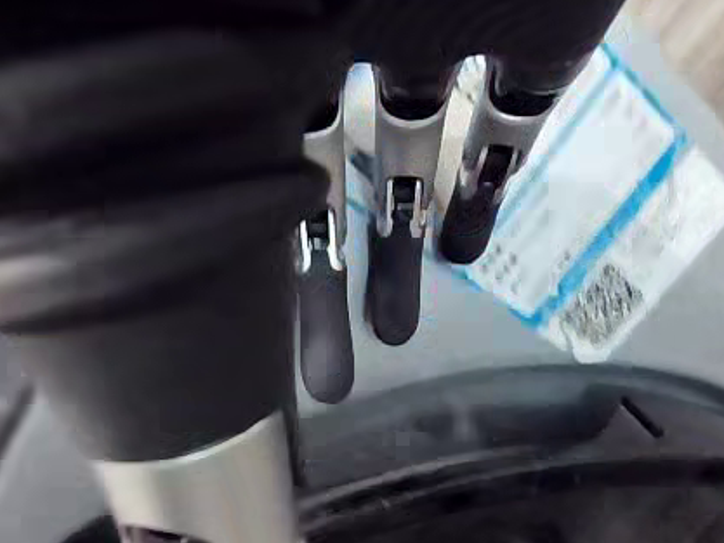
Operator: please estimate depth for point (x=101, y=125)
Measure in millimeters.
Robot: Around 40 mm.
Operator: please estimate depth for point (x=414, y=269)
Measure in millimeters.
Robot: Around 153 mm.
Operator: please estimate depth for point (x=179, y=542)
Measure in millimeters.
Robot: Around 56 mm.
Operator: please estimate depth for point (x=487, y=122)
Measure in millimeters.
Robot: Around 126 mm.
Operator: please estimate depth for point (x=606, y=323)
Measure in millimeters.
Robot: Around 177 mm.
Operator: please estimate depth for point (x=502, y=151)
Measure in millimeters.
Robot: Around 128 mm.
